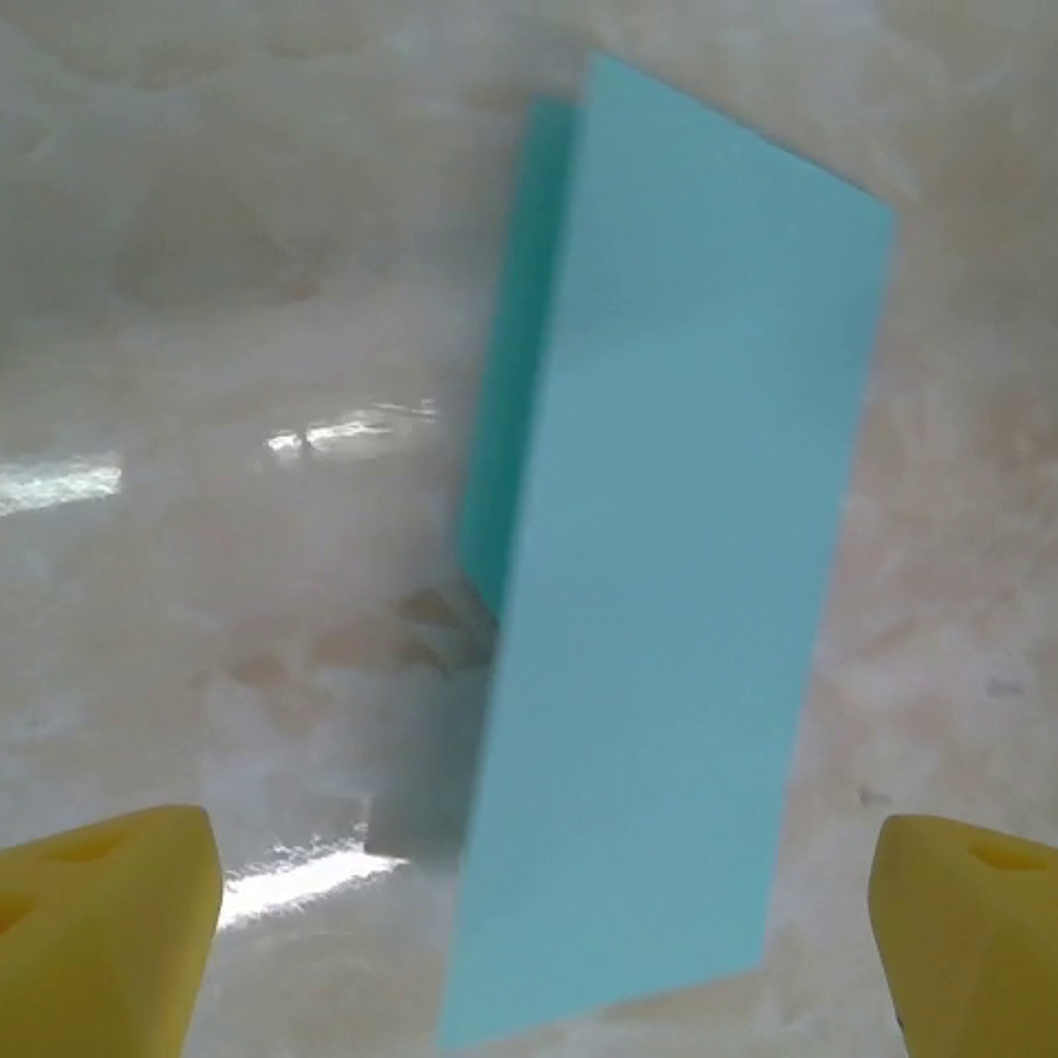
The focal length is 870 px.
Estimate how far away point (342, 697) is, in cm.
18.3
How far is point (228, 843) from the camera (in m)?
0.179
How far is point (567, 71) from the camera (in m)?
0.178
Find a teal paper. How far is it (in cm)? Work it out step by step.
Pixel: (721, 265)
Edge pixels: (605, 1004), (743, 128)
Size in pixels = sqrt((743 - 605)^2 + (1004 - 128)^2) = 887 px
True size: about 19.8 cm
Distance = focal length * true size / size in pixels = 870 * 19.8 / 887 = 19.4 cm
